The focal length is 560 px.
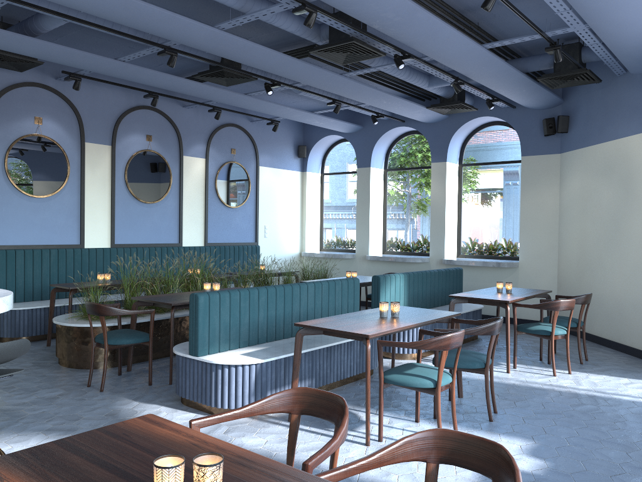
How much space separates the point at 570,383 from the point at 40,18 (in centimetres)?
661

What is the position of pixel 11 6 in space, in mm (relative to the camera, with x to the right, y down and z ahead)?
(-3448, -2609, 6195)

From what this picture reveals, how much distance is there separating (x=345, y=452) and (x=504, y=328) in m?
5.50

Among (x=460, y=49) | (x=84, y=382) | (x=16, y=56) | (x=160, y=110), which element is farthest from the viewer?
(x=160, y=110)

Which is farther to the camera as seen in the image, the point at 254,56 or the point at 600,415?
the point at 254,56

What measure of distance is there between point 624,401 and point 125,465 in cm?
463

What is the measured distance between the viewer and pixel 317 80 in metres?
7.16

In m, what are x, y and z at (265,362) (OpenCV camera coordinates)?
(-0.44, 0.95, 4.38)

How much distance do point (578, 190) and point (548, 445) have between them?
201 inches

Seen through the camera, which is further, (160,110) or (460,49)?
(160,110)

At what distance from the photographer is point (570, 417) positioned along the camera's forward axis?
4.44 m

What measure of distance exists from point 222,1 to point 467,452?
4649 millimetres

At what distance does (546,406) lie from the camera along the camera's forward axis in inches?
186

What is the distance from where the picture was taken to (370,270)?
1068 cm

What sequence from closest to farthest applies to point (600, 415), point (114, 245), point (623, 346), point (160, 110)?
point (600, 415)
point (623, 346)
point (114, 245)
point (160, 110)

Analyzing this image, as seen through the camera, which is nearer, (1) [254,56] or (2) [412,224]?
(1) [254,56]

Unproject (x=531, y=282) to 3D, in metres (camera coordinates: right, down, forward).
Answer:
(3.31, 0.65, 8.76)

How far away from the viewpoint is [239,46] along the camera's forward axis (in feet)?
19.6

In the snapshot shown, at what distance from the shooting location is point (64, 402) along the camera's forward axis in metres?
4.63

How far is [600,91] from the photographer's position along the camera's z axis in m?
7.47

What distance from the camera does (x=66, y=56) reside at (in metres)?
6.37

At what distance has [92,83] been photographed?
8103 millimetres

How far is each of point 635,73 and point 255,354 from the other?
5.74m
